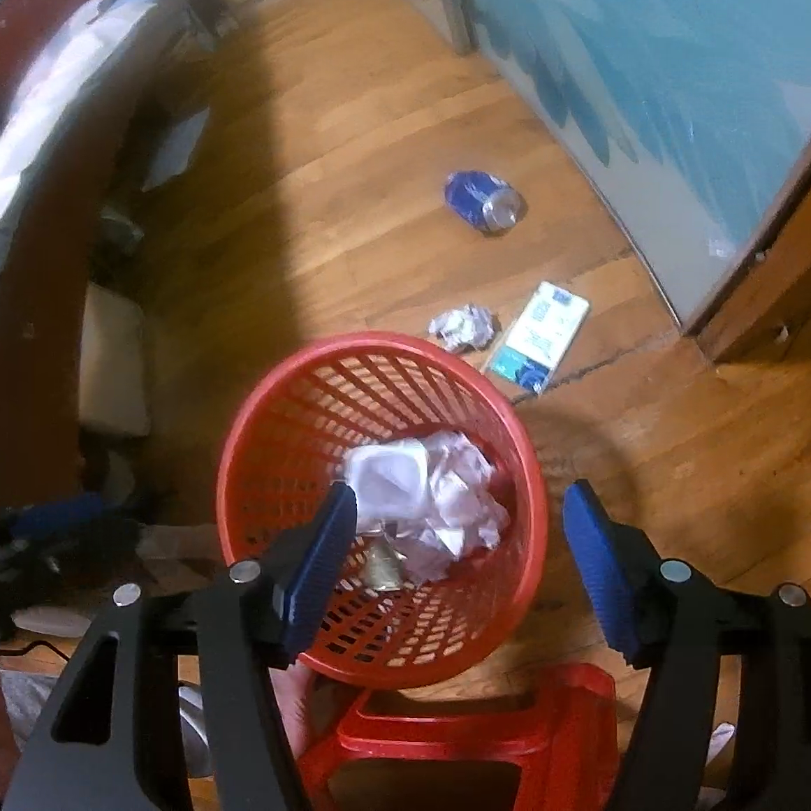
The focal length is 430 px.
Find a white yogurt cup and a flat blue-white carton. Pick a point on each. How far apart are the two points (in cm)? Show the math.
White yogurt cup: at (388, 475), depth: about 45.2 cm
Flat blue-white carton: at (540, 337), depth: about 54.7 cm
Offset in the image plane: about 24.0 cm
Depth offset = 54.7 - 45.2 = 9.5 cm
Straight-line distance = sqrt(offset in the image plane^2 + depth offset^2) = sqrt(24.0^2 + 9.5^2) = 25.8 cm
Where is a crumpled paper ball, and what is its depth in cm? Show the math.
Location: (462, 325)
Edges: (458, 308), (471, 351)
Size in the image = sqrt((471 - 458)^2 + (351 - 308)^2) = 45 px
Actual size: about 5.8 cm
Depth = focal length * actual size / size in the image = 430 * 5.8 / 45 = 55.4 cm
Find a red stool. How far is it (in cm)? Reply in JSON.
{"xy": [529, 721], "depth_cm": 33.9}
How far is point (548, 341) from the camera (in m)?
0.543
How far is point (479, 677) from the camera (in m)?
0.463
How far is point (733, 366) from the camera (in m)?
0.489
